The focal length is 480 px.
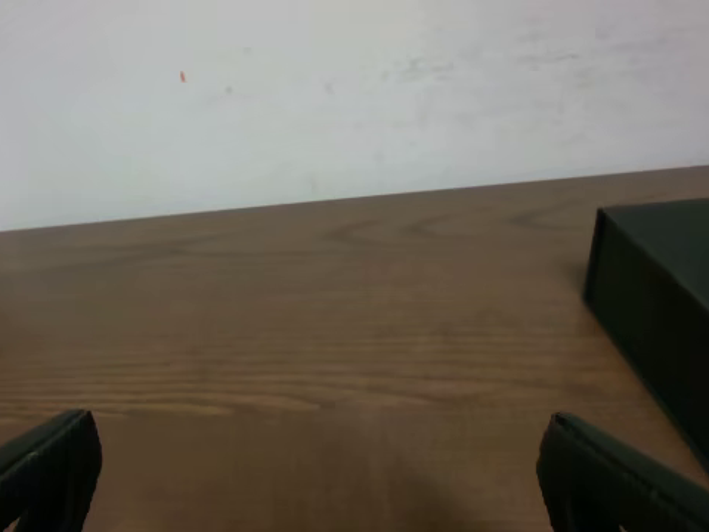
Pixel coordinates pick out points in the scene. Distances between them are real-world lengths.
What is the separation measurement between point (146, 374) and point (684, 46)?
0.651 m

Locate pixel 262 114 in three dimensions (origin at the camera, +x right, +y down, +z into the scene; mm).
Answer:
(-113, -184, 576)

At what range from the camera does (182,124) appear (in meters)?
0.578

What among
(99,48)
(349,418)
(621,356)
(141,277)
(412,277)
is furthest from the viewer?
(99,48)

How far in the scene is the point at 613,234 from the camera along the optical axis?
34.8cm

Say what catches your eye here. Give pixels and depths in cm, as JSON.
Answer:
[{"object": "pale wall", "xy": [355, 102], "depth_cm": 57.4}]

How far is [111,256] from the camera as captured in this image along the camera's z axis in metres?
0.536

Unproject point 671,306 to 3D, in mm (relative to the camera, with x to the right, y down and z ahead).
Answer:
(183, 24, 292)

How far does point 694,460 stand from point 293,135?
1.605ft

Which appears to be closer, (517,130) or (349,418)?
(349,418)

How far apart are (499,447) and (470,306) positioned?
0.143 m

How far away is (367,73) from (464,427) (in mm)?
414

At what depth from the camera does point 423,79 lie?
1.848 feet

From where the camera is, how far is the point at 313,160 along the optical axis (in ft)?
1.993

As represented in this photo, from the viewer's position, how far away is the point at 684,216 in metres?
0.349

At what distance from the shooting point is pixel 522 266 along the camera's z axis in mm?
461

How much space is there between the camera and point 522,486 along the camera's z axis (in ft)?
0.884

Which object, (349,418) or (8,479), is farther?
(349,418)
